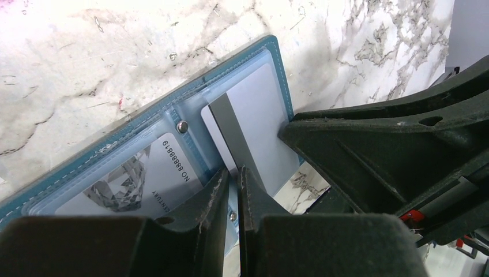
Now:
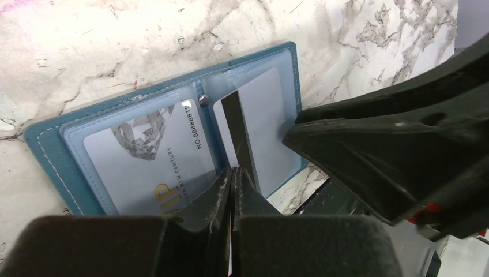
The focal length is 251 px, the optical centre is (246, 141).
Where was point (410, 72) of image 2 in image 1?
[404, 90]
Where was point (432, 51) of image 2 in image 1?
[424, 69]
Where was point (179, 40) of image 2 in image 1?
[170, 56]
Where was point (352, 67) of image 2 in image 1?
[349, 86]
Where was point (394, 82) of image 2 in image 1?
[388, 99]
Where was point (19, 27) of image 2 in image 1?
out of view
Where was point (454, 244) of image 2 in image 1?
[434, 253]
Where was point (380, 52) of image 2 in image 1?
[377, 71]
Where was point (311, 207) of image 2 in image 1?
hidden
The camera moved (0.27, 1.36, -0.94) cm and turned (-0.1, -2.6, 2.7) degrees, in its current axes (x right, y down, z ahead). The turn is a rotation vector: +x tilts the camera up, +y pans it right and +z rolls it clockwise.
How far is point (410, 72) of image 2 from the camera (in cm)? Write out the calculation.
Same point in image 1: (404, 90)
Lens distortion: small
With the camera's turn undone = (404, 90) rotated by (0.1, 2.6, -2.7) degrees = (418, 80)
Parallax in x = 418 - 410 = 8 px, too small to triangulate
Depth ≈ 33.6 cm
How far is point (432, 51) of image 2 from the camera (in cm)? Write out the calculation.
Same point in image 1: (424, 69)
Lens distortion: small
With the camera's turn undone = (424, 69) rotated by (0.1, 2.6, -2.7) degrees = (438, 57)
Parallax in x = 438 - 432 = 6 px, too small to triangulate
Depth ≈ 37.3 cm
